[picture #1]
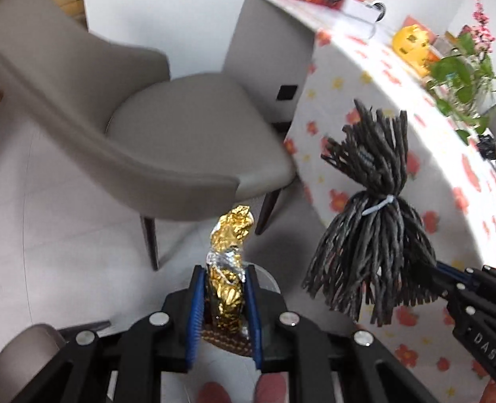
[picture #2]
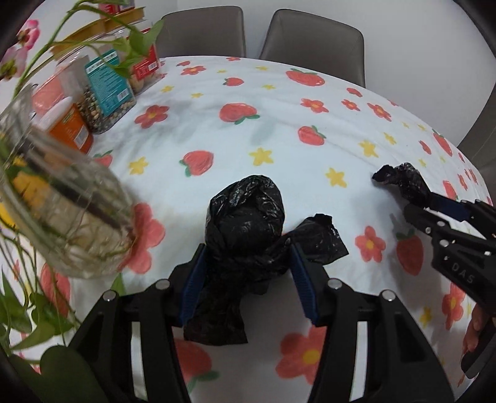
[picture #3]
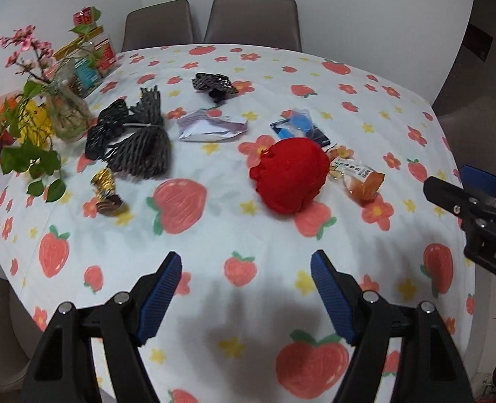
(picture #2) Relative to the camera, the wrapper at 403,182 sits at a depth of 15.3 centimetres.
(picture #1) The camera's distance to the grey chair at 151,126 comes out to 54.5 centimetres.
